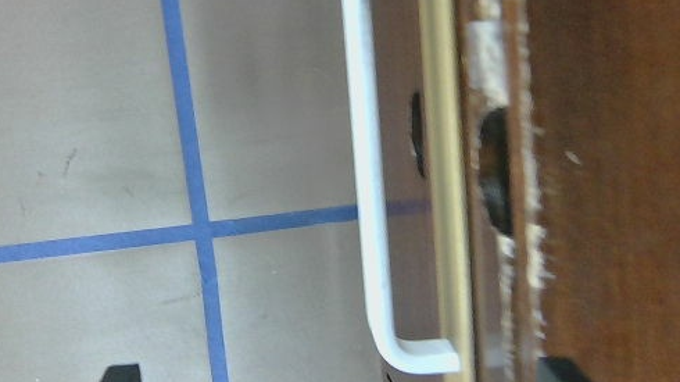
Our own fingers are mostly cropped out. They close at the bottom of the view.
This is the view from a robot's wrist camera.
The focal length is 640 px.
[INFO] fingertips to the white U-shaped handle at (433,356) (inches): 3.4
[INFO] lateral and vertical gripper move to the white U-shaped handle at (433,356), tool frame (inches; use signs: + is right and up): (1.6, -1.1)
